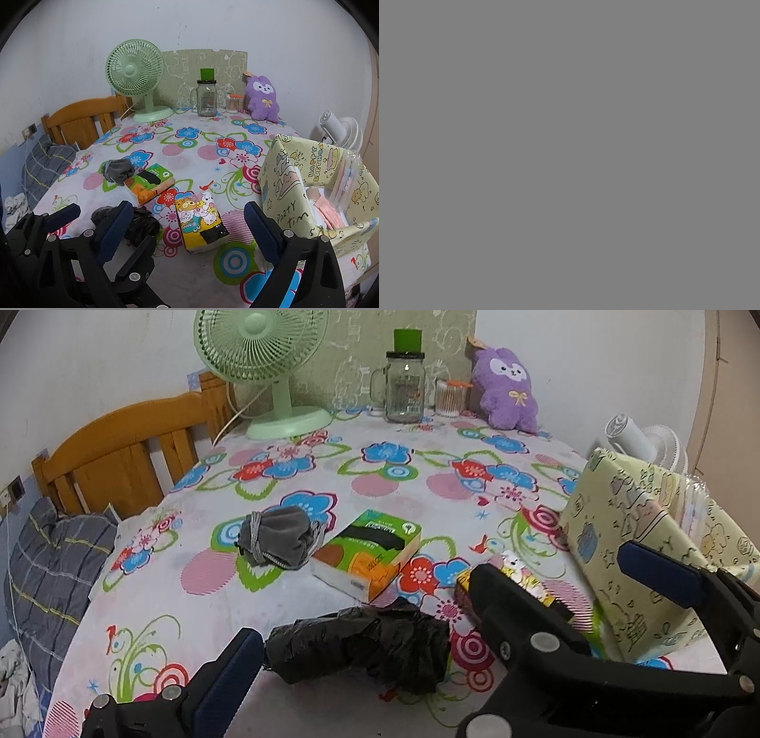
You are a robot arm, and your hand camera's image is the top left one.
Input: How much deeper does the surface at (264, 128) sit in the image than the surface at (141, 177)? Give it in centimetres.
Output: About 20.8cm.
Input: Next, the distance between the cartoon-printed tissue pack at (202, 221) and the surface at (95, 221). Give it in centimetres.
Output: About 14.4cm.
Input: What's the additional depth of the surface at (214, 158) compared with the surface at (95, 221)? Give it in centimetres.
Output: About 14.9cm.
